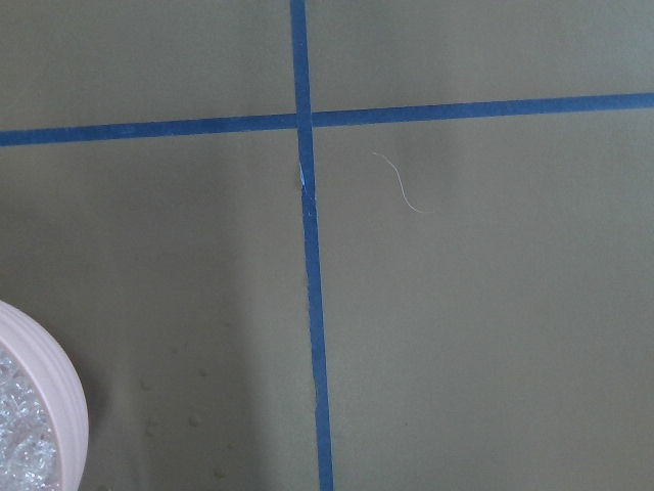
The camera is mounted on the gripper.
The range from the camera to the point at (290,320) is 33.4 centimeters.
The estimated depth of the point at (149,421) from the camera is 33.7 centimeters.
The camera's distance to the point at (239,128) comes out to 32.4 centimeters.
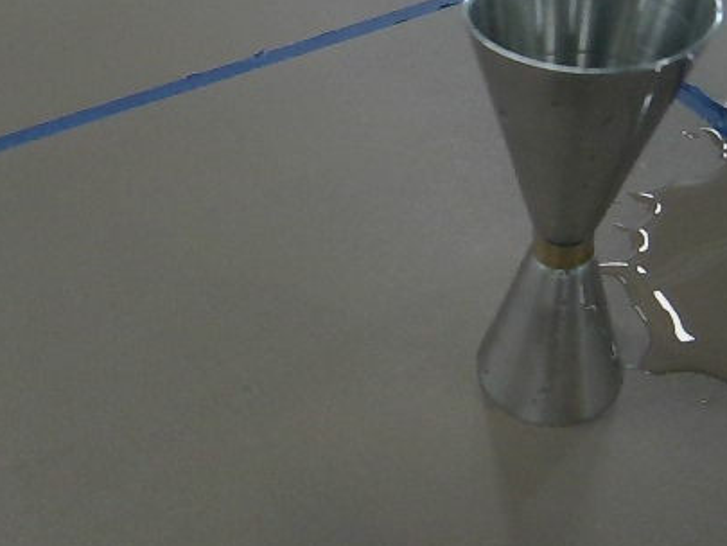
The range from the camera to the point at (178,530) is 22.1 centimeters.
The estimated depth of the point at (345,193) from the camera is 30.1 centimeters.
The camera's distance to the point at (270,431) comes out to 23.8 centimeters.
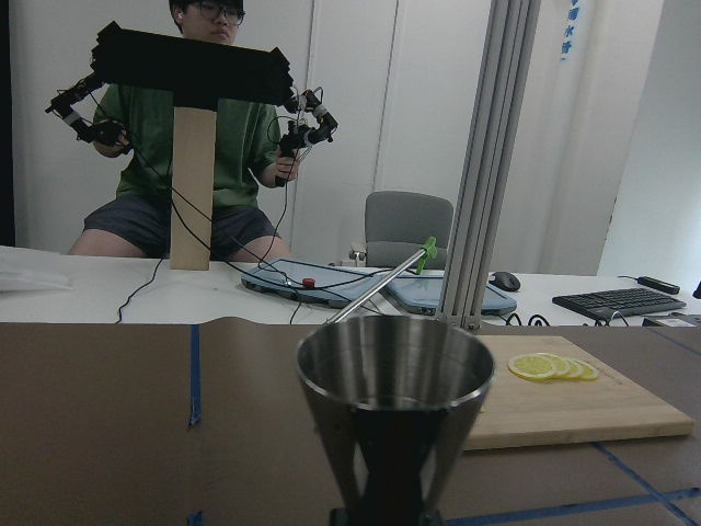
The range from the camera to the point at (421,254) is 140.0 centimeters.
The estimated depth of the point at (381,185) from the camera is 278.1 centimeters.
The camera's distance to the point at (191,238) comes out to 125.5 centimeters.
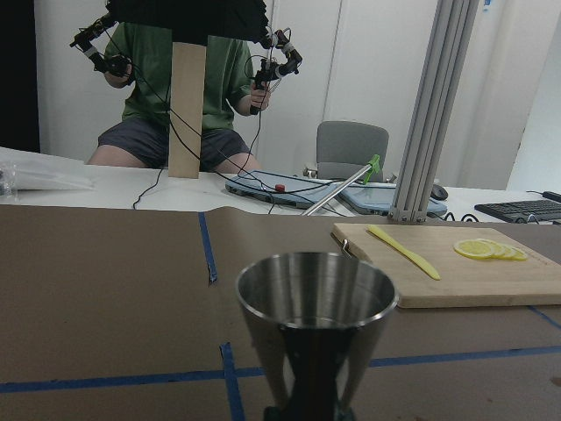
The range from the camera to the point at (119,135) is 144.7 centimeters.
The estimated depth of the point at (456,396) from the camera is 35.2 centimeters.
The camera's distance to the point at (118,65) comes out to 148.6 centimeters.
